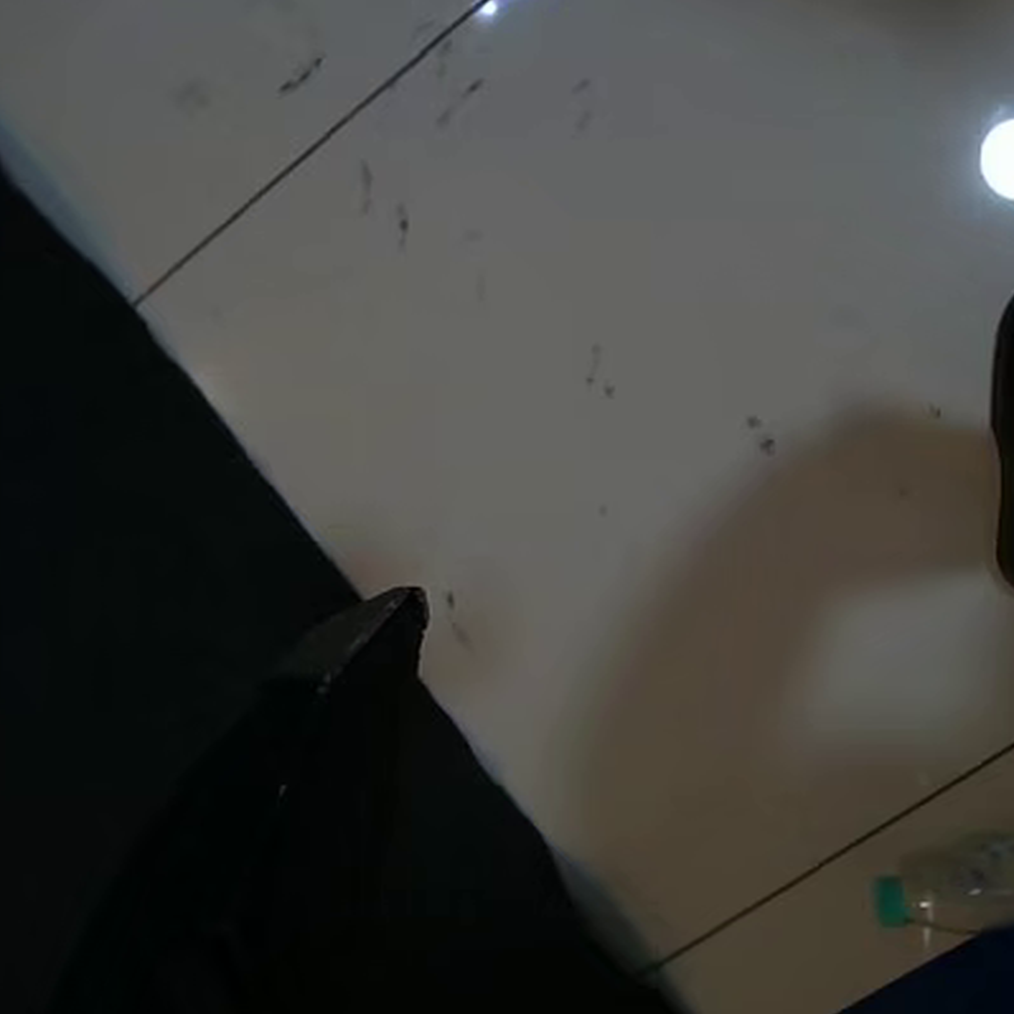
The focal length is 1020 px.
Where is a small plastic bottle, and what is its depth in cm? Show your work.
Location: (987, 885)
Edges: (992, 925), (995, 831)
Size in the image = √((995 − 992)² + (925 − 831)²) = 94 px
True size ≈ 5.3 cm
Depth = focal length × true size / size in the image = 1020 × 5.3 / 94 = 57.5 cm
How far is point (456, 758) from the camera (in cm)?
63.3
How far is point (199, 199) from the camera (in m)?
0.615
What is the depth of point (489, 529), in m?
0.628
